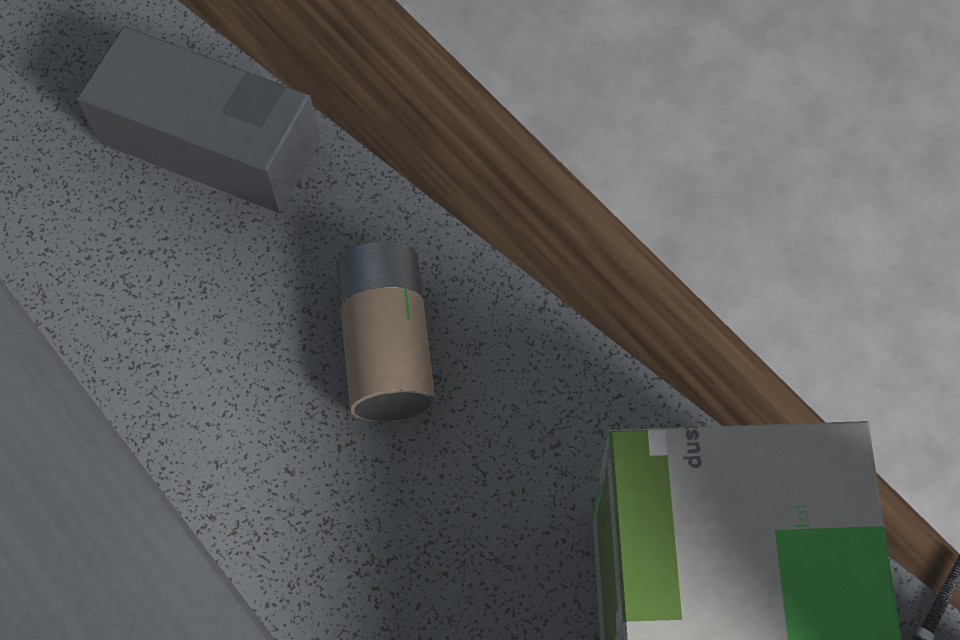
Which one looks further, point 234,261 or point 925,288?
point 925,288

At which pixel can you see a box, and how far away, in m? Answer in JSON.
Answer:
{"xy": [201, 118], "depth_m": 0.447}

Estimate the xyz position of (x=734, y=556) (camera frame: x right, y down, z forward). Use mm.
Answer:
(61, 57, 338)

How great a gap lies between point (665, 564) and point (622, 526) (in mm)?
14

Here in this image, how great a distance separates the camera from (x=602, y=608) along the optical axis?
15.53 inches

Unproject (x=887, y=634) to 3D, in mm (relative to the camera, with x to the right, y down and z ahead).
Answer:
(96, 74, 330)

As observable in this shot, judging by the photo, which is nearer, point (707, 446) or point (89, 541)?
point (89, 541)

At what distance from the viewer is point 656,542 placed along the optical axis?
340 mm

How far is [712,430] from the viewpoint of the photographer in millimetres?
351

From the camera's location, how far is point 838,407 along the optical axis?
112.2cm

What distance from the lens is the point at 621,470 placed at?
34.8 cm

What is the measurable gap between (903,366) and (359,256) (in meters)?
0.802

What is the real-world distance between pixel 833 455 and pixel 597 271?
0.129m

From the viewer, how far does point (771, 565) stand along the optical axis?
0.337 m

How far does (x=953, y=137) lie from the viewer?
1.220 meters

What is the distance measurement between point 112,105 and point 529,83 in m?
0.828

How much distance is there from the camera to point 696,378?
44.1 cm

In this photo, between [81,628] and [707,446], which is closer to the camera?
[81,628]
